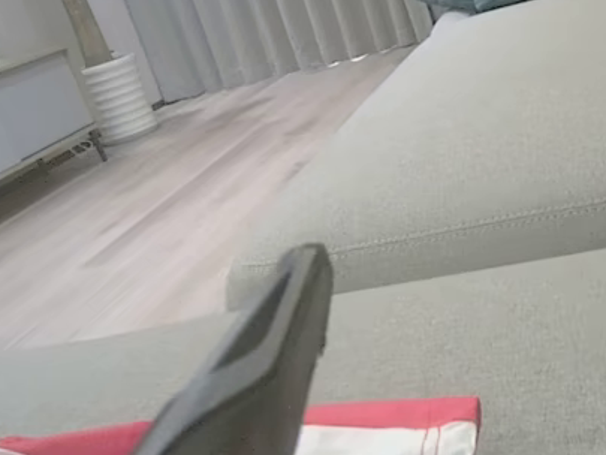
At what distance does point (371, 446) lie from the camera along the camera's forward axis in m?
0.25

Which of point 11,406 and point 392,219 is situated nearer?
point 11,406

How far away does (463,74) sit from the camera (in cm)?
100.9

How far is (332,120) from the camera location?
2.75 m

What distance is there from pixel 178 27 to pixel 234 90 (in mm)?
473

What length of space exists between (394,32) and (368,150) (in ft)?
10.55

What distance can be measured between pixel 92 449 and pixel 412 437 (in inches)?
5.31

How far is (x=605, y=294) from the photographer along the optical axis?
358 mm

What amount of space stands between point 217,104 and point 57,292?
2.10 m

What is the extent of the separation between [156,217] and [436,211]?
5.691 feet

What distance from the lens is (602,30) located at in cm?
100.0

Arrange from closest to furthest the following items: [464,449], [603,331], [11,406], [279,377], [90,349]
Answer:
[279,377] → [464,449] → [603,331] → [11,406] → [90,349]

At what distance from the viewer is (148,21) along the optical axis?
14.107 feet

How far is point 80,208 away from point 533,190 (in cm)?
232.7

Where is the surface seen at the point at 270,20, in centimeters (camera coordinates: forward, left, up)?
(406.1, 16.9, 111.6)

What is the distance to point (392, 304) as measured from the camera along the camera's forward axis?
1.472ft

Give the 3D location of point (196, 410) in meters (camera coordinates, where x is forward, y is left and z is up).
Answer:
(0.083, 0.011, -0.019)

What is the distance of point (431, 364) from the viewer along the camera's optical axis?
1.165 feet

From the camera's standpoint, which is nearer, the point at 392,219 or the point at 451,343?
the point at 451,343

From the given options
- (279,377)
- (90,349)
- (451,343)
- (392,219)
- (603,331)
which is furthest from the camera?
(392,219)

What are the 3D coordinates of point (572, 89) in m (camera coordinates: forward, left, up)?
(0.764, -0.291, 0.152)

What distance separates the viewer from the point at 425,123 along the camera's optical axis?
0.82 meters

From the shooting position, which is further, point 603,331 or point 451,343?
point 451,343
